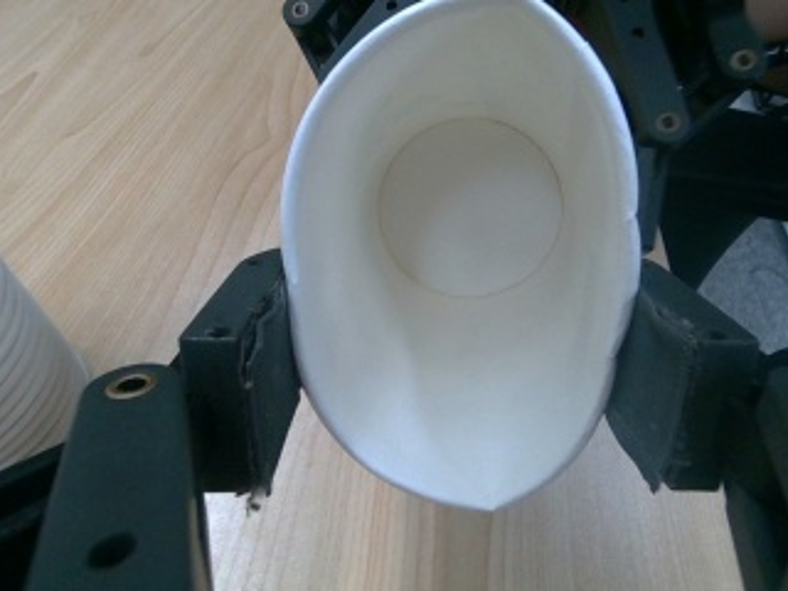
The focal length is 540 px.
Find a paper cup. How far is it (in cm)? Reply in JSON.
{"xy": [459, 242], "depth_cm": 14.4}
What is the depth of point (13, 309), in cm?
15.9
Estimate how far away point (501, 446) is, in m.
0.099
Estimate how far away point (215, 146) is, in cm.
30.3
